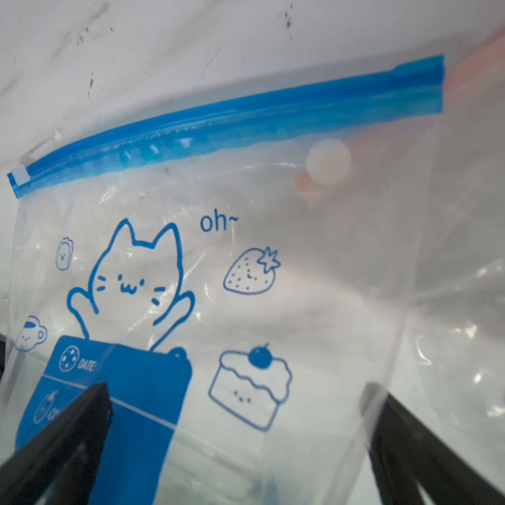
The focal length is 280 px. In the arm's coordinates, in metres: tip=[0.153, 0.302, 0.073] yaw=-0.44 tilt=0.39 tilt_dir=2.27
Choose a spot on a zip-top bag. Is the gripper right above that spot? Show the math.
Zip-top bag: pixel (232, 284)
Where the gripper would land: (267, 328)
Error right in the image ≈ -0.019 m
Error up in the image ≈ 0.017 m
Image right, in the arm's axes = (cos(yaw), sin(yaw)) = (cos(-0.44), sin(-0.44)) = (0.905, -0.426)
Image up, in the arm's axes = (-sin(yaw), cos(yaw)) = (0.426, 0.905)
Move = error right * image right + error up * image up = -0.019 * (0.905, -0.426) + 0.017 * (0.426, 0.905) = (-0.010, 0.023) m
Goal = tip + move = (0.153, 0.302) + (-0.010, 0.023) = (0.143, 0.325) m
Distance to move = sqrt((-0.010)^2 + 0.023^2) = 0.025 m
Lined up (within 0.02 m)? 0.025 >= 0.02, so no
